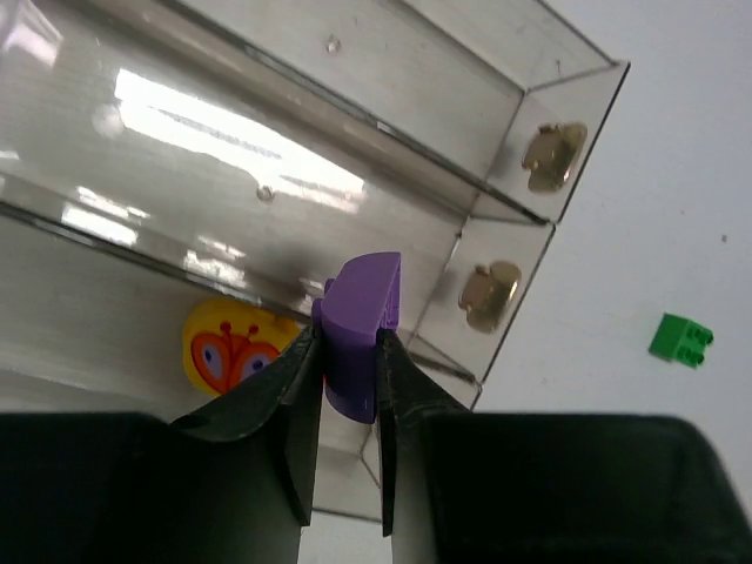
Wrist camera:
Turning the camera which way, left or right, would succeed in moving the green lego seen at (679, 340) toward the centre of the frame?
right
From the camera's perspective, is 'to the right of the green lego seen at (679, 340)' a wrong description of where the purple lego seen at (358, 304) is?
yes
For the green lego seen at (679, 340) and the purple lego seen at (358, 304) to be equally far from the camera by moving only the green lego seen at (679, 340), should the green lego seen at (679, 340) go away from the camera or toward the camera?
toward the camera
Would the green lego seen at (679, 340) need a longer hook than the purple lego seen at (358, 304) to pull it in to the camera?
yes
